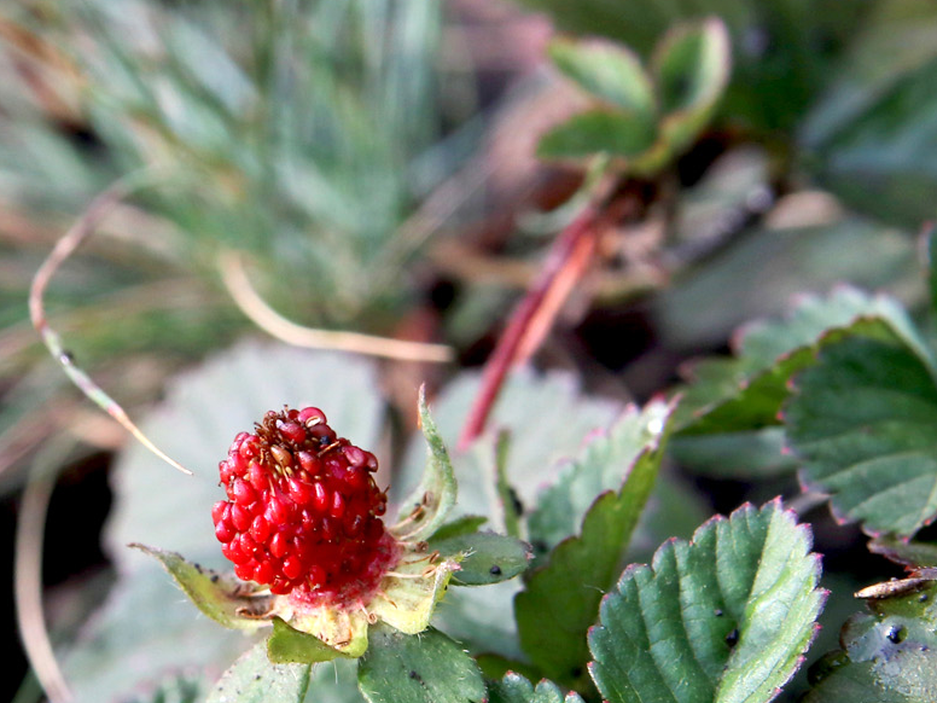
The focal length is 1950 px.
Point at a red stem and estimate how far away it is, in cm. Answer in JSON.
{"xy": [539, 307], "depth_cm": 16.9}
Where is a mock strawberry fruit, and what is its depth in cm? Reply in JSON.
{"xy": [303, 510], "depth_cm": 11.9}
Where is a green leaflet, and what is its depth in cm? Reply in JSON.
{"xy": [703, 649], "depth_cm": 12.3}
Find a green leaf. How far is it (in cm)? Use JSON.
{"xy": [750, 4], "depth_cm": 18.9}
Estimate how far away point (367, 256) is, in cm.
21.7
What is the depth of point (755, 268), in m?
0.19
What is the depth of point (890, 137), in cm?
18.4
